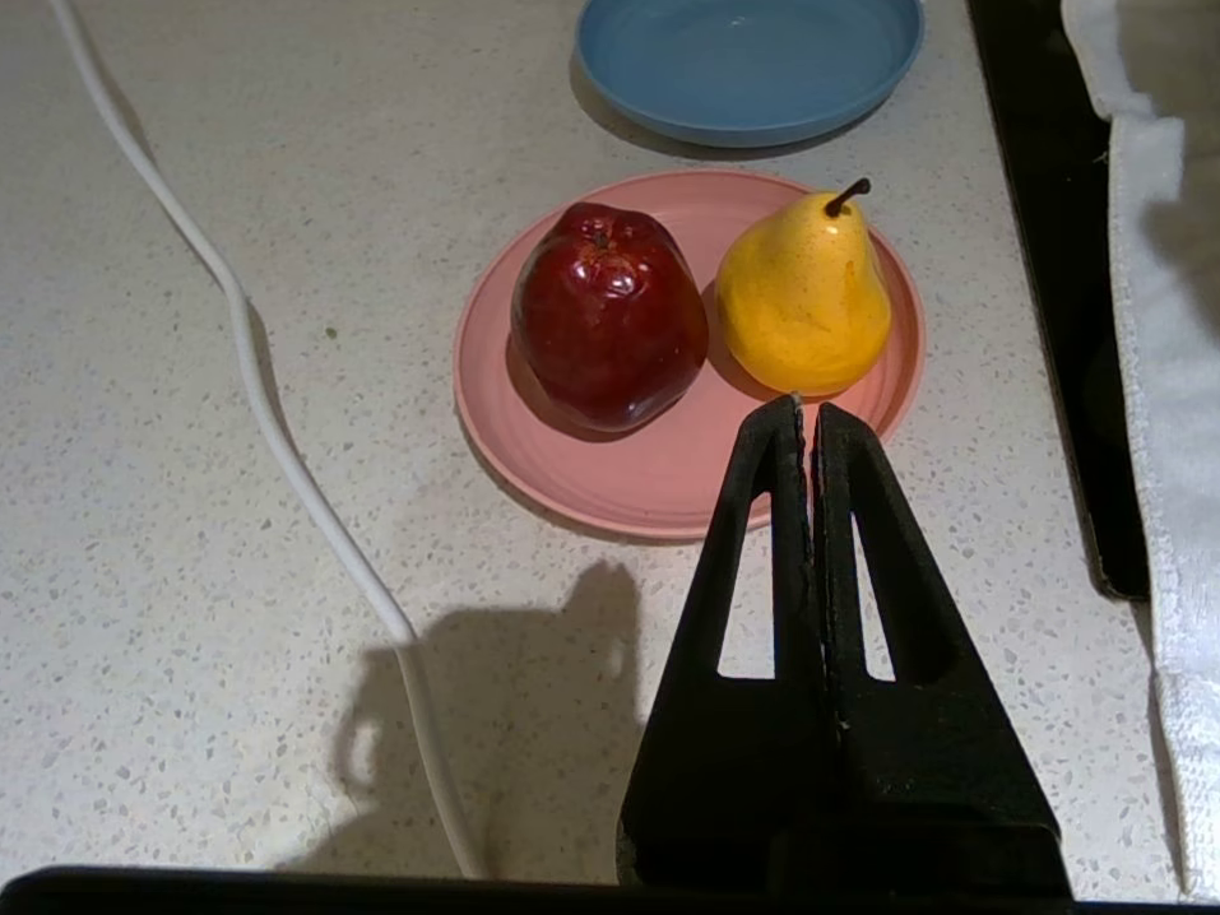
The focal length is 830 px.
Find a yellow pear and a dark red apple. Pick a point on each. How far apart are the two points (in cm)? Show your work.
Yellow pear: pixel (801, 282), depth ~ 29.2 cm
Dark red apple: pixel (608, 324), depth ~ 28.1 cm
Offset in the image plane ~ 6.9 cm
Depth offset = 29.2 - 28.1 = 1.1 cm
Straight-line distance = sqrt(offset in the image plane**2 + depth offset**2) = sqrt(6.9**2 + 1.1**2) = 7.0 cm
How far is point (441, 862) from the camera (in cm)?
26.2
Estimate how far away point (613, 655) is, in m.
0.296
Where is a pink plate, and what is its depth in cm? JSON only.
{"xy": [631, 483], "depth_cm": 32.6}
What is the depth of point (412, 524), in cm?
32.7
